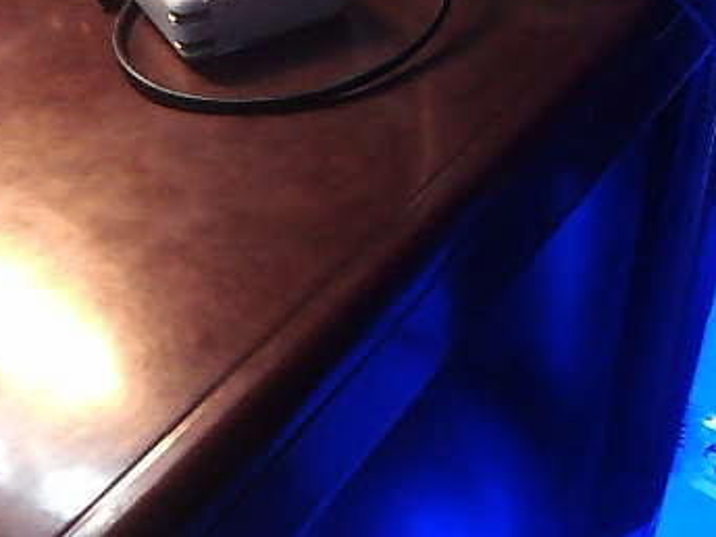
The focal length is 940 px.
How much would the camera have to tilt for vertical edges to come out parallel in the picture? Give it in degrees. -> 38 degrees
